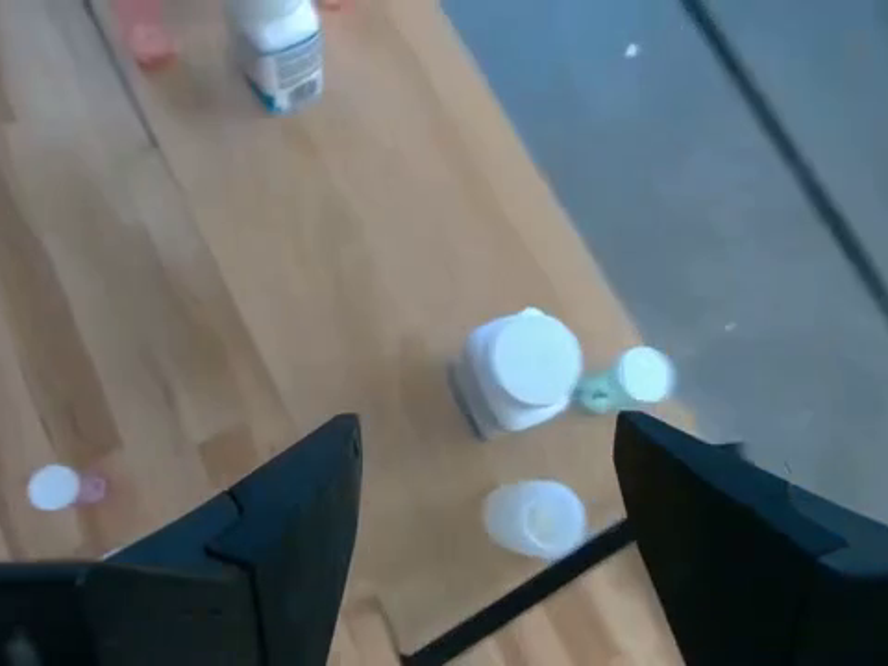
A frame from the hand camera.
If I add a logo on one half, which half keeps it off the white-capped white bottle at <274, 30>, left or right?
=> right
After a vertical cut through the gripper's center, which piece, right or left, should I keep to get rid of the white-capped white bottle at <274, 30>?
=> right
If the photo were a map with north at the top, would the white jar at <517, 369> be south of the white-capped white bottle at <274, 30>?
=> yes
